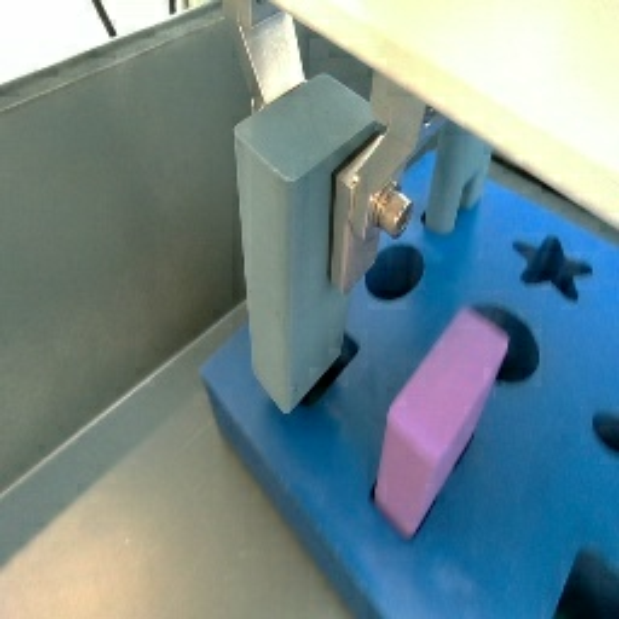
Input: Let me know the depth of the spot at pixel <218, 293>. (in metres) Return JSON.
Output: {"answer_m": 0.286}
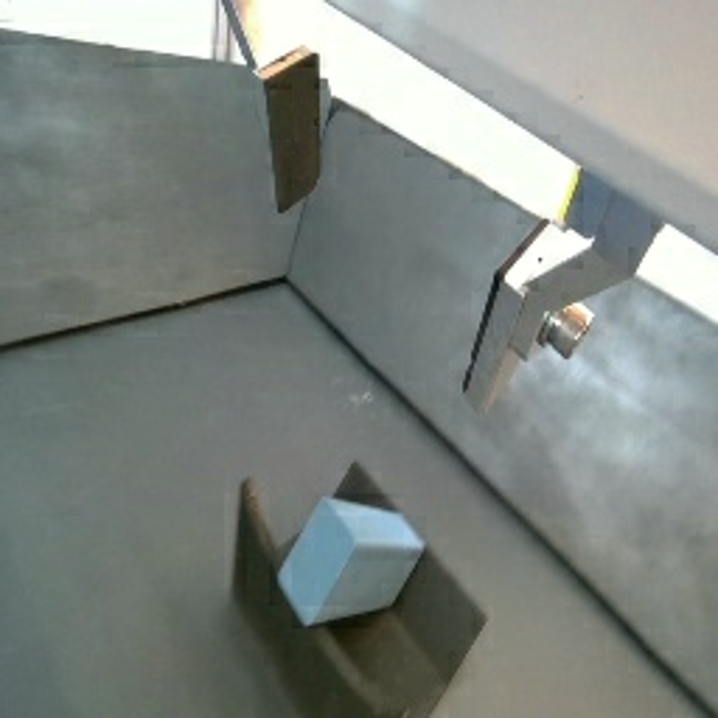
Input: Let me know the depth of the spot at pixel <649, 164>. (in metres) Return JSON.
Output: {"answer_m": 0.061}
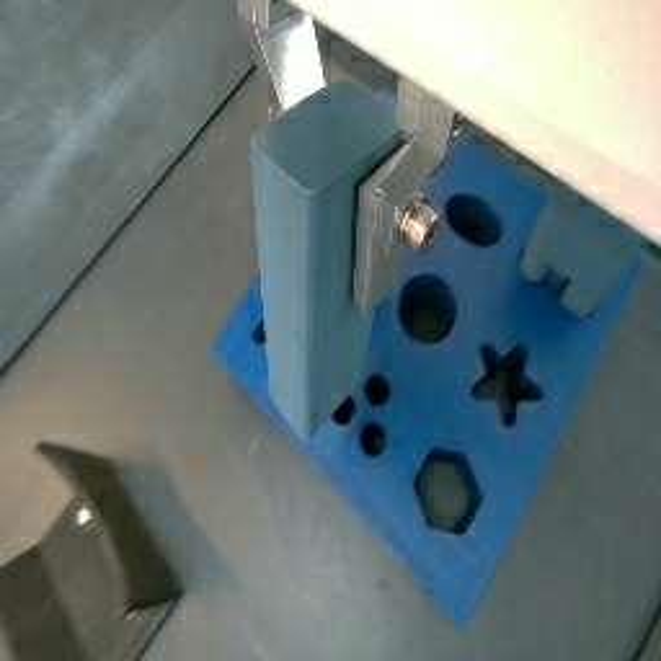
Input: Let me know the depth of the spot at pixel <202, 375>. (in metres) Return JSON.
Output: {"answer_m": 0.371}
